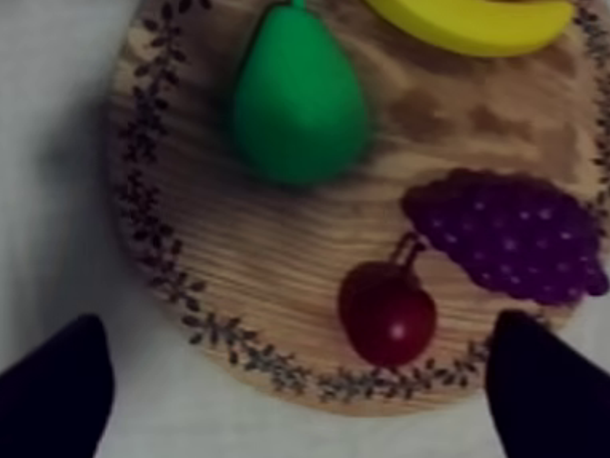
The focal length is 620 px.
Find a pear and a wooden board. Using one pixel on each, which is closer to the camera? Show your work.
Pear: at (301, 115), depth ~ 26.4 cm
Wooden board: at (245, 246), depth ~ 30.9 cm
Depths: 26.4 < 30.9
Closer: pear
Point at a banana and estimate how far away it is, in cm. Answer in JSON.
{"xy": [471, 26], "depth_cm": 28.8}
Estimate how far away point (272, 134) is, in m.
0.266
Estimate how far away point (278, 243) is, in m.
0.314
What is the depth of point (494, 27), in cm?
29.1
